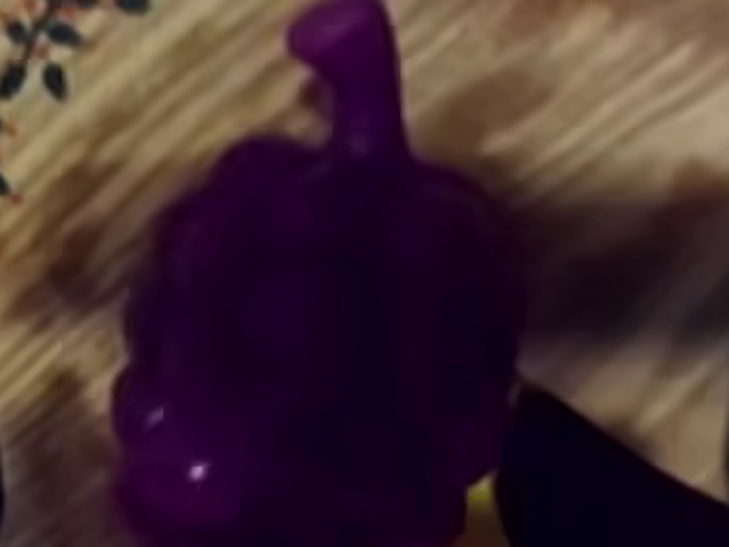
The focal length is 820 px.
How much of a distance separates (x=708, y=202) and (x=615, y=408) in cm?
4.8

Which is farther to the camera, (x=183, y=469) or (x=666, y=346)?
(x=666, y=346)

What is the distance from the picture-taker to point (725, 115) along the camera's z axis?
0.158 metres

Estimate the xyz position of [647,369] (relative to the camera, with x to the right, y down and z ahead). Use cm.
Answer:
(6.2, 2.1, 17.1)

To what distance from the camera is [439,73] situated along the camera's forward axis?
0.163 m

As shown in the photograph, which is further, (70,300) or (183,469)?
(70,300)

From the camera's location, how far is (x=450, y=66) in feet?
0.532

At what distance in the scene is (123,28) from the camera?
6.32 inches

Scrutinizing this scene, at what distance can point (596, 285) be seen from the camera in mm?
169

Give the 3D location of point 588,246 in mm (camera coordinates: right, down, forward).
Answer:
(47, -5, 167)

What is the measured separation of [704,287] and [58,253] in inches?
5.59

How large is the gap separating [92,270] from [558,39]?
0.366ft

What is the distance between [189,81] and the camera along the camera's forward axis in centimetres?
16.4

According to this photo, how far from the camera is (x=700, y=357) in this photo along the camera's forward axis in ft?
0.555

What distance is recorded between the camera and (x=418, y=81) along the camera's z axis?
6.43 inches

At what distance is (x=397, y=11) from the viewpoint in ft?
0.522

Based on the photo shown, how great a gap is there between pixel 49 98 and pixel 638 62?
125mm

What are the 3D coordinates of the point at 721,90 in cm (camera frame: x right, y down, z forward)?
(7.6, -3.7, 15.7)

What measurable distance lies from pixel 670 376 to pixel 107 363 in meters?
0.127

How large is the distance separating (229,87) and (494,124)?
5.5cm

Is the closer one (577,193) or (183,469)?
(183,469)
